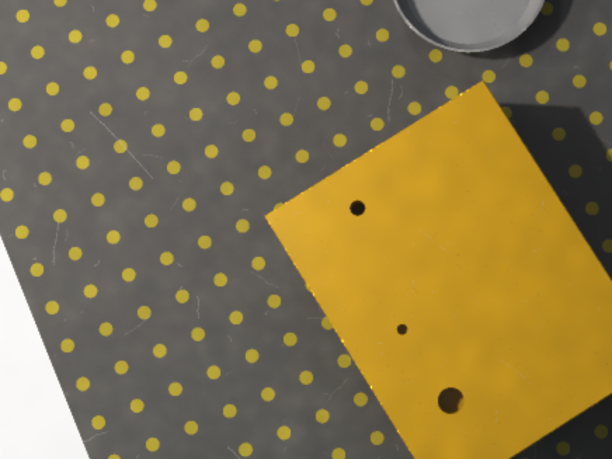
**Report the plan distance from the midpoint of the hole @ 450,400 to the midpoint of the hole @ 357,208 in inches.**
3.5 inches

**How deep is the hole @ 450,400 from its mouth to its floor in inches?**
0.4 inches

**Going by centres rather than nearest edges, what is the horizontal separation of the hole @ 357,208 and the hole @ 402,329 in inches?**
2.1 inches

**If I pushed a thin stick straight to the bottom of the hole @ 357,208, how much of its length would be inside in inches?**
0.5 inches

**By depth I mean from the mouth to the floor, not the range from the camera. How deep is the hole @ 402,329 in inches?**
0.2 inches

